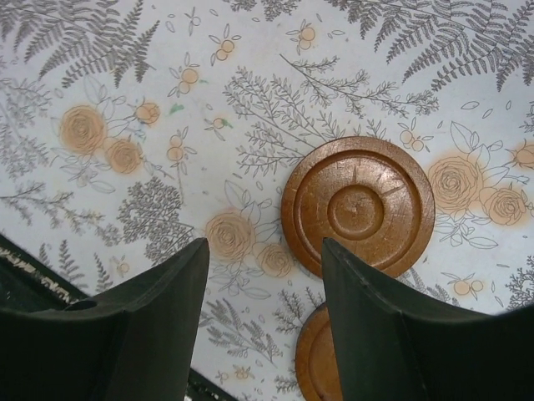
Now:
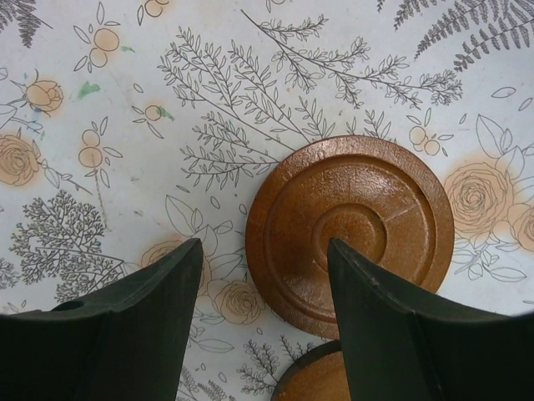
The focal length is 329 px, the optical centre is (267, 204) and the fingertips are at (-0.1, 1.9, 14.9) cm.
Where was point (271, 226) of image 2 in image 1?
[299, 202]
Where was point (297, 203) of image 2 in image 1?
[317, 185]
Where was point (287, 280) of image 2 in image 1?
[311, 242]
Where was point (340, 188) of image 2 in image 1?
[349, 174]
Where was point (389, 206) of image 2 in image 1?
[385, 187]
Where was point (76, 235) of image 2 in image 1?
[162, 208]
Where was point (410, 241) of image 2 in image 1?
[401, 214]
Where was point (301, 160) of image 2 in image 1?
[320, 154]
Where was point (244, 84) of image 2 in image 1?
[281, 103]
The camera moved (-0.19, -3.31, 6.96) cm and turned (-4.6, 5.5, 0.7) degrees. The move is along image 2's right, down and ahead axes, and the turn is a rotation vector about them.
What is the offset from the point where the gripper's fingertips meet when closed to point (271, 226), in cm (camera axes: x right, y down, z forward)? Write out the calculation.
Match in image 1: (299, 202)
Lens distortion: small
With the camera's turn undone = (299, 202) rotated by (4.6, -5.5, -0.7) degrees = (267, 175)
Parallax in y = 175 - 226 = -51 px
Pixels from centre = 175 - 204 = -29 px
Depth = (focal length * move down - pixels from centre * move ahead) / parallax = (329 * (-3.31) - (-29) * 6.96) / (-51) = (-1088.99 - (-201.84)) / (-51) = -887.15 / (-51) = 17.4 cm
Right of the camera = (x - centre x) * depth / focal length = (271 - 267) * 17.4 / 329 = 0.2 cm
Down from the camera = (y - centre y) * depth / focal length = (226 - 204) * 17.4 / 329 = 1.2 cm
Offset = (right, down, depth) - fingertips = (0.2, 1.2, 17.4) - (-0.1, 1.9, 14.9) = (0.3, -0.7, 2.5) cm
Would the fingertips close on that exact spot? no
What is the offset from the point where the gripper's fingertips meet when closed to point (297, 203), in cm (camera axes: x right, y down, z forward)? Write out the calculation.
Match in image 1: (317, 185)
Lens distortion: small
With the camera's turn undone = (317, 185) rotated by (4.6, -5.5, -0.7) degrees = (285, 158)
Parallax in y = 158 - 203 = -45 px
Pixels from centre = 158 - 204 = -46 px
Depth = (focal length * move down - pixels from centre * move ahead) / parallax = (329 * (-3.31) - (-46) * 6.96) / (-45) = (-1088.99 - (-320.16)) / (-45) = -768.83 / (-45) = 17.1 cm
Right of the camera = (x - centre x) * depth / focal length = (297 - 267) * 17.1 / 329 = 1.6 cm
Down from the camera = (y - centre y) * depth / focal length = (203 - 204) * 17.1 / 329 = -0.1 cm
Offset = (right, down, depth) - fingertips = (1.6, -0.1, 17.1) - (-0.1, 1.9, 14.9) = (1.7, -2.0, 2.2) cm
Would the fingertips close on that exact spot? no
